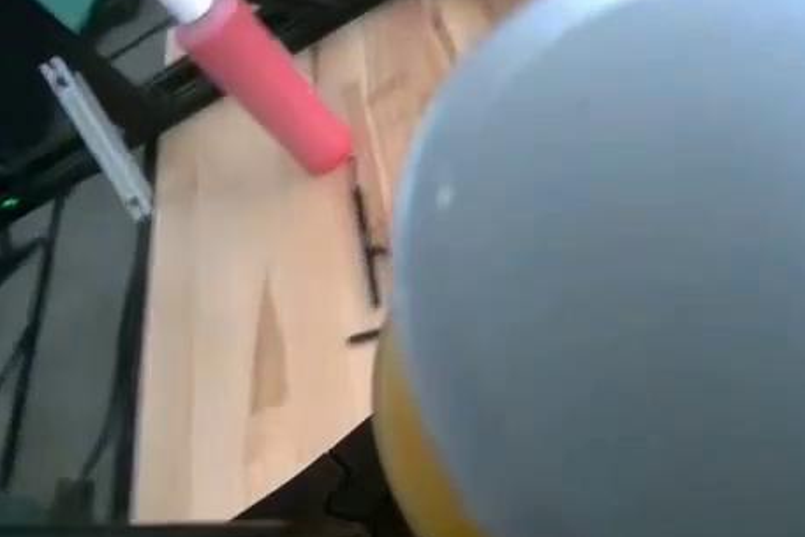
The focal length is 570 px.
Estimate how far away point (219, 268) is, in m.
0.46
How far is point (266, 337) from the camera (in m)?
0.41
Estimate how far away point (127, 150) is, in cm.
59.7
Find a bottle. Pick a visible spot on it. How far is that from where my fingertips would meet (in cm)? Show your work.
Where the fingertips would meet: at (516, 398), depth ≈ 10.9 cm
Bottle: at (228, 43), depth ≈ 35.2 cm
Forward = object depth - fingertip depth = 35.2 - 10.9 = 24.3 cm
Right of the fingertips ≈ -15.5 cm
Down from the fingertips ≈ -17.9 cm
Total distance = sqrt(forward^2 + right^2 + down^2) = sqrt(24.3^2 + (-15.5)^2 + (-17.9)^2) = 33.9 cm
